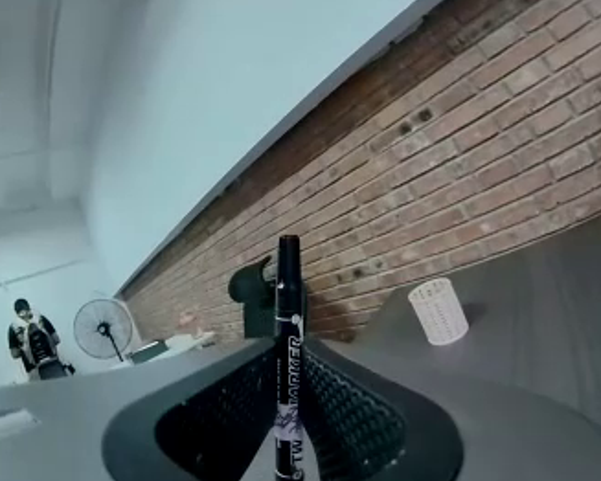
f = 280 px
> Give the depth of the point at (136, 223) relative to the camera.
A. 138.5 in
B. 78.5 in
B.
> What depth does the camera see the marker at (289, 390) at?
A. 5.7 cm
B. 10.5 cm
B.
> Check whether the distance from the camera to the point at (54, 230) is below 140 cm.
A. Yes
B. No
B.
